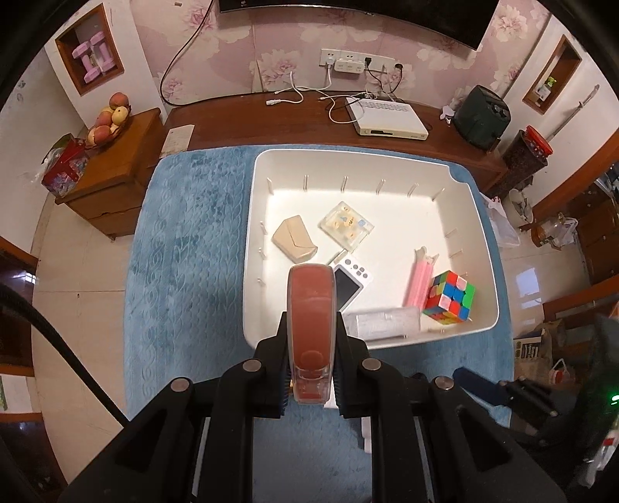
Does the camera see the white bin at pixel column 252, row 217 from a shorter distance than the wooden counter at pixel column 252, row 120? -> yes
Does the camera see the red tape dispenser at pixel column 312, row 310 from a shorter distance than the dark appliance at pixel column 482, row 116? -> yes
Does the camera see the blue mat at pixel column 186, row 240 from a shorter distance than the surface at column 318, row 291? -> no
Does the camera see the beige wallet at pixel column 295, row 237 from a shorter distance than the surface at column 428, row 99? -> yes
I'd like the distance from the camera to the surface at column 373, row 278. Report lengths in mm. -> 291 mm
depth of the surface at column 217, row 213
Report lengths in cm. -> 33.0 cm
